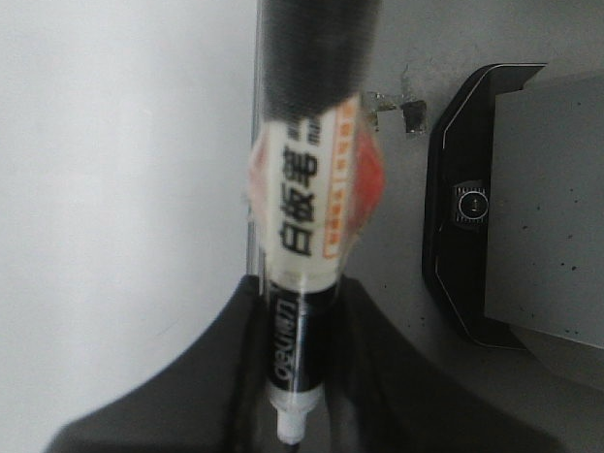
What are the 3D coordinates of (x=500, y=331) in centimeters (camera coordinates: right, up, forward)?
(36.6, -19.2, 89.0)

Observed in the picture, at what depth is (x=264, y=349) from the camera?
10.5 centimetres

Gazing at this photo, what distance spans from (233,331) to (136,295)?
242 mm

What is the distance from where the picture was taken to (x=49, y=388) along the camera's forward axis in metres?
0.278

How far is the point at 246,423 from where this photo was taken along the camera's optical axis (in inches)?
2.91

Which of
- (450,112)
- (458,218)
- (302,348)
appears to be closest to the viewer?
(302,348)

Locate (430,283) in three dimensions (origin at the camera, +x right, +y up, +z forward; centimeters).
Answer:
(27.3, -12.1, 101.7)

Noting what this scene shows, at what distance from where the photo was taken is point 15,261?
0.259 metres

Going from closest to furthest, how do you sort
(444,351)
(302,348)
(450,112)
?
1. (302,348)
2. (450,112)
3. (444,351)

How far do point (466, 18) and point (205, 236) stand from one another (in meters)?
0.909

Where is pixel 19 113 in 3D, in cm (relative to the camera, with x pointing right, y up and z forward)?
(-15.1, 6.0, 25.3)

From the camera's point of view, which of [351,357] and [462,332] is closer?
[351,357]

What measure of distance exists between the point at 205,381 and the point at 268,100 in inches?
1.87

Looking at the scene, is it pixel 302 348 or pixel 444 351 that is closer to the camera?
pixel 302 348

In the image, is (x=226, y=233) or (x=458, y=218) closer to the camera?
(x=226, y=233)

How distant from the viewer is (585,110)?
586 millimetres

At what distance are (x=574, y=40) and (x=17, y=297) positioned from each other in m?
1.108

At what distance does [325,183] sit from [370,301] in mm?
34

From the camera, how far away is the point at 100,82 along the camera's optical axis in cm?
28.4

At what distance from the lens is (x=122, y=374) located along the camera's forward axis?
1.020 ft

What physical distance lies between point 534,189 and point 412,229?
380 millimetres

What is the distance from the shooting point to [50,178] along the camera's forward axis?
10.57 inches

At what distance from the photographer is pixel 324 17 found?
0.071 meters
